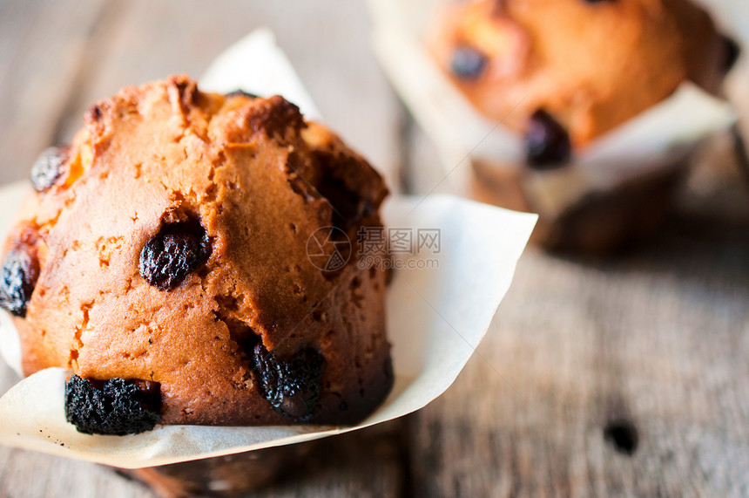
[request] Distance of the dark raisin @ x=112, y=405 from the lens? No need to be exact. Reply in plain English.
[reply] About 161 mm from the camera.
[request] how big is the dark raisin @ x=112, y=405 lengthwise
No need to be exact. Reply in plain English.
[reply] 16 mm.
